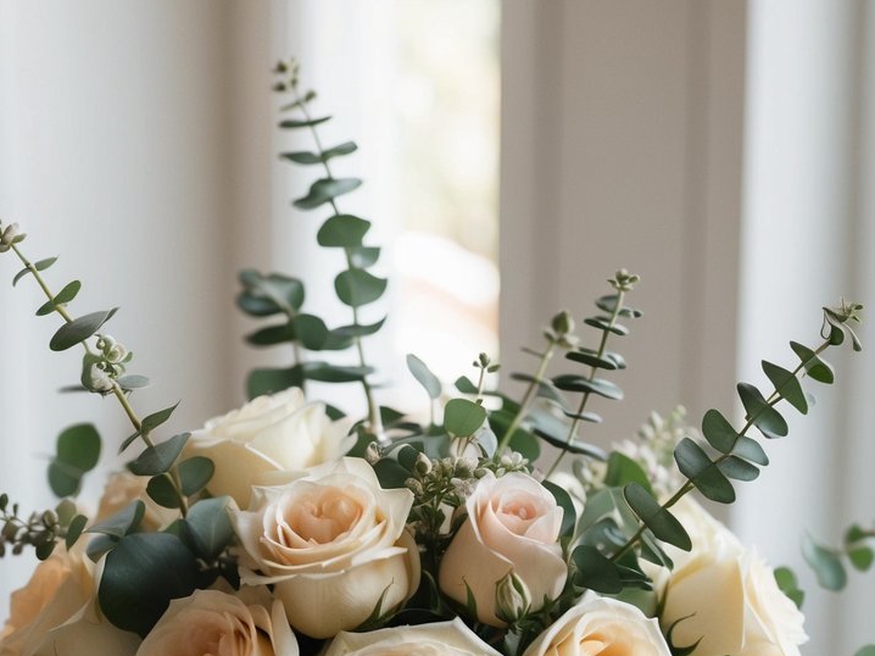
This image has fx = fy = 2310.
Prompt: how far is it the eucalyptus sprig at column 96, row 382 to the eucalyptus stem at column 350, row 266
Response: about 181mm

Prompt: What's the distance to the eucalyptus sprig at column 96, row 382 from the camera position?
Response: about 808mm

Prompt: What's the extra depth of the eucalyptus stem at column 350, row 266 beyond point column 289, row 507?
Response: about 158mm

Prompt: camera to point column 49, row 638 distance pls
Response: about 827mm

